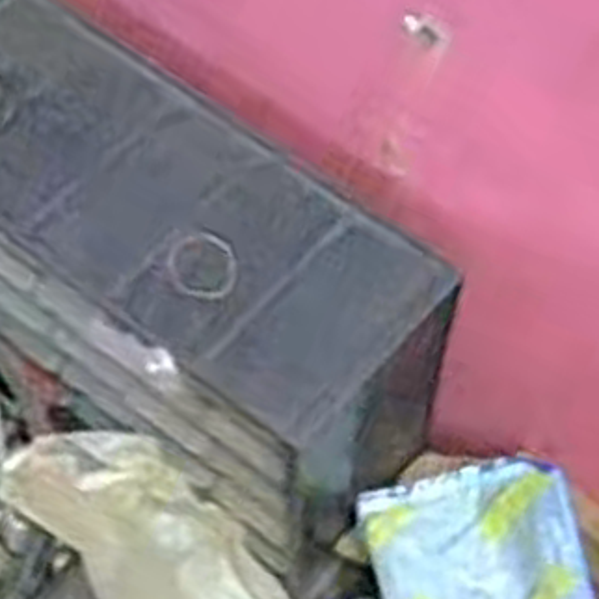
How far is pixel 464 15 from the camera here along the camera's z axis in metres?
0.542

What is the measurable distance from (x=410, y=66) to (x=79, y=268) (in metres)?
0.178

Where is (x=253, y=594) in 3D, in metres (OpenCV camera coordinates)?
(-0.026, 0.165, 0.715)

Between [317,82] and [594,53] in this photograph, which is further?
[317,82]

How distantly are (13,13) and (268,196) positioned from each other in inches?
6.60

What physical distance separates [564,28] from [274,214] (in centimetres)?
16.8

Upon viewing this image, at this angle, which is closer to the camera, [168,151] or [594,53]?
[594,53]

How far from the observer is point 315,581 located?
719 mm

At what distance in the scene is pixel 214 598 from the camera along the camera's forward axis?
70.7cm

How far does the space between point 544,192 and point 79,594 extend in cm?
29.9

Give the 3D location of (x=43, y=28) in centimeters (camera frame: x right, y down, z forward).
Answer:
(-12.8, -13.5, 66.3)

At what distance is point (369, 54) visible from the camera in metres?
0.601

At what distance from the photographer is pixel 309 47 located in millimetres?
638

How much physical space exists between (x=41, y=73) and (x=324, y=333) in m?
0.198

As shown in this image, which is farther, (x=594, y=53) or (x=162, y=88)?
(x=162, y=88)

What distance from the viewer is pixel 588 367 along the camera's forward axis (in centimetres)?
63.7

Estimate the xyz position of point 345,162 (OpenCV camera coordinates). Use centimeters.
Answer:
(2.4, -7.0, 67.5)

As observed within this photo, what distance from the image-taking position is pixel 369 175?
2.164 feet

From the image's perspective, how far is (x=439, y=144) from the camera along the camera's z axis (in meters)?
0.605

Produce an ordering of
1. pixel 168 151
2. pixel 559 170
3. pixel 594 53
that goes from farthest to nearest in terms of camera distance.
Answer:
pixel 168 151 → pixel 559 170 → pixel 594 53

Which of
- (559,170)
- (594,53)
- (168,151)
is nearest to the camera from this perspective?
(594,53)

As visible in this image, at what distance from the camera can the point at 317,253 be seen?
0.607 metres

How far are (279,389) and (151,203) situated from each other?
112 millimetres
